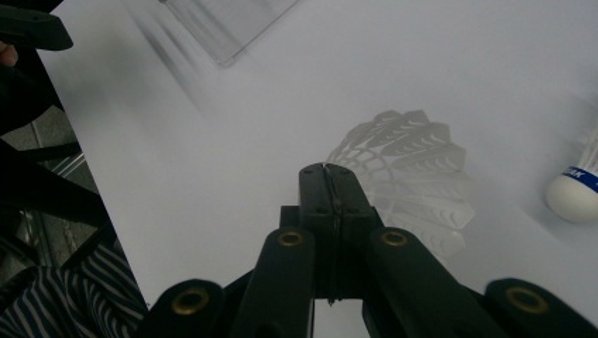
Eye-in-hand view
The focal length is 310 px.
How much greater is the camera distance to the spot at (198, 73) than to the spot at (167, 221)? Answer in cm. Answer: 4.1
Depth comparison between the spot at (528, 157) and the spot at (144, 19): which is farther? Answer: spot at (144, 19)
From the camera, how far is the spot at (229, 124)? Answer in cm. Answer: 25.7
